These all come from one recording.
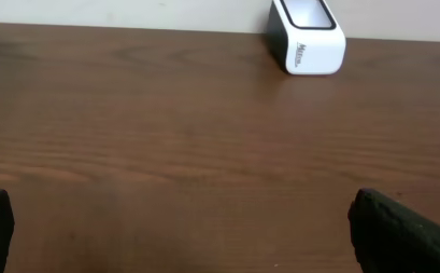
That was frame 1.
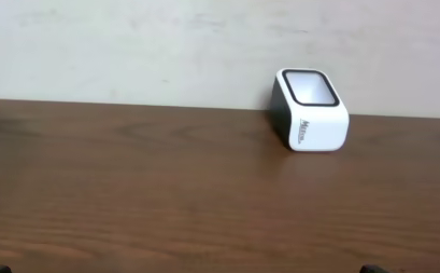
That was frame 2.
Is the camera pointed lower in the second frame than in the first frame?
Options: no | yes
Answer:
no
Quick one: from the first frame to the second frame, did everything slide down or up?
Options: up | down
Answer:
down
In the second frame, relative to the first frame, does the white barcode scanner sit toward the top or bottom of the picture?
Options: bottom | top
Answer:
bottom
